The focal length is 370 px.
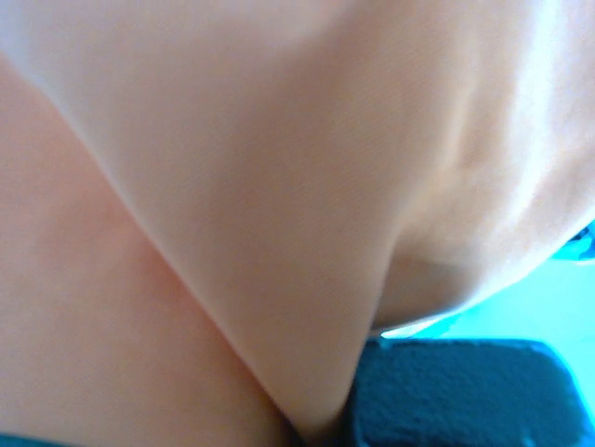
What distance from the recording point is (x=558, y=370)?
0.03 meters

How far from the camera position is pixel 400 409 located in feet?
0.10

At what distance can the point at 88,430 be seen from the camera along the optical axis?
2.9 centimetres

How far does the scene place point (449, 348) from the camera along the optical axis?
3.3cm

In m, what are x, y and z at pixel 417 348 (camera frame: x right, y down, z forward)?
(0.011, 0.011, 0.033)

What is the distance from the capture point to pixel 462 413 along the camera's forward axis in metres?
0.03

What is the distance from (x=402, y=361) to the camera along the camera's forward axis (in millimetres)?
33

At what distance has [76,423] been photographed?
0.03 metres

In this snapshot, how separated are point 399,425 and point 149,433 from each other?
0.067 feet

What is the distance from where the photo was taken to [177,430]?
3.1 cm

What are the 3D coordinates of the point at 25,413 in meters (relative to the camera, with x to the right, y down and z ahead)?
(-0.023, 0.015, 0.030)
